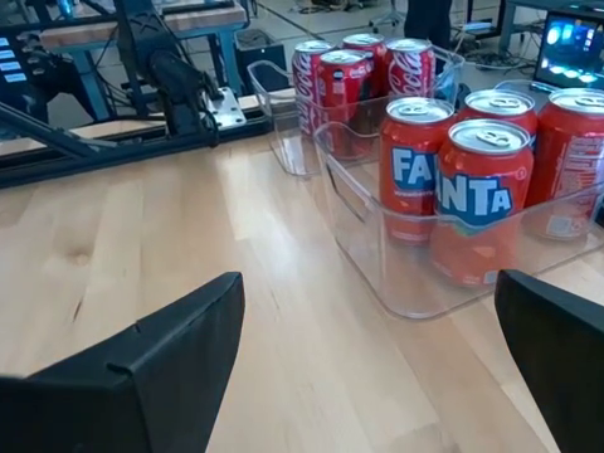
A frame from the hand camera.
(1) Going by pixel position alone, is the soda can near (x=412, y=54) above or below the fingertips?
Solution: Above
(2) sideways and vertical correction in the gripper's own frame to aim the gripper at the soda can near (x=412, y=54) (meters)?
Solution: Right 0.079 meters and up 0.077 meters
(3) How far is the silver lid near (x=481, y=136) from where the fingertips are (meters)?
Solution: Roughly 0.215 meters
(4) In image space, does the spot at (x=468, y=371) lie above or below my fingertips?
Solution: Below
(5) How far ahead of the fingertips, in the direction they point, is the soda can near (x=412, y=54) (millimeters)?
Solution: Roughly 428 millimeters
